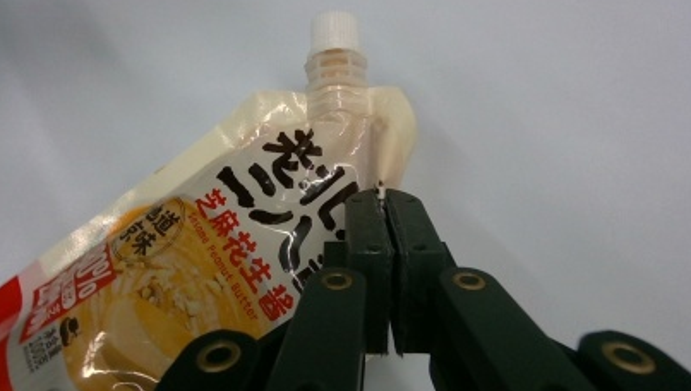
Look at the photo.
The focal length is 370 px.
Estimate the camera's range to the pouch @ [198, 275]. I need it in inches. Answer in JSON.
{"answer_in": 4.3}
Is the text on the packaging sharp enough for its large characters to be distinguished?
Yes, the large printed characters are clear enough to be distinguished.
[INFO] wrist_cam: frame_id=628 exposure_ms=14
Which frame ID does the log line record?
The log line records frame ID 628.
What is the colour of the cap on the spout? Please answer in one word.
White
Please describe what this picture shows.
The picture shows a spouted pouch of sesame peanut butter with Chinese lettering lying on a plain pale surface, with the dark jaws of a gripper in front of it.
